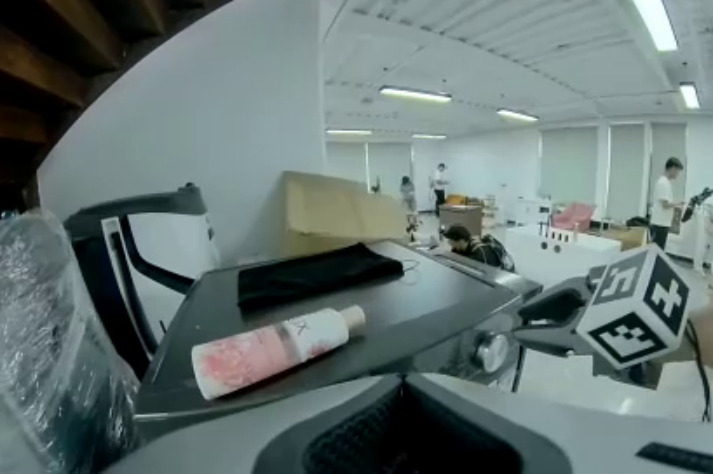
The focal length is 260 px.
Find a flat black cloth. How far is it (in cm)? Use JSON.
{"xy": [319, 276], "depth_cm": 54.7}
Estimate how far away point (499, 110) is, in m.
4.410
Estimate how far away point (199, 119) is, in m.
1.137
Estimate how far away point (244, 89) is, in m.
1.221
